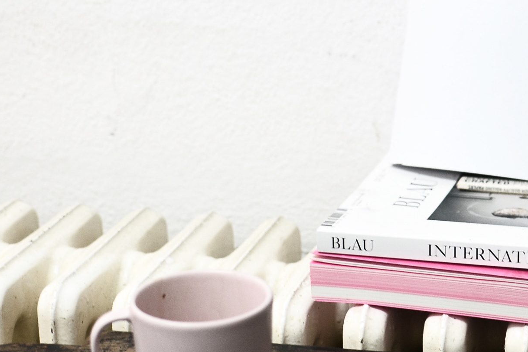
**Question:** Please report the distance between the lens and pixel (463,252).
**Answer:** Maybe 95.3 cm.

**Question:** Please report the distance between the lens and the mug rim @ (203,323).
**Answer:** Maybe 77.9 cm.

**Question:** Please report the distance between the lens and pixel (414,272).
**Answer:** Maybe 96.7 cm.

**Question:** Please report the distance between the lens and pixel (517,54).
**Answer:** Maybe 109.9 cm.

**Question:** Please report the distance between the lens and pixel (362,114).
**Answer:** Maybe 119.5 cm.

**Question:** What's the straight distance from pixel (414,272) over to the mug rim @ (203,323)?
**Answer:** 22.3 cm

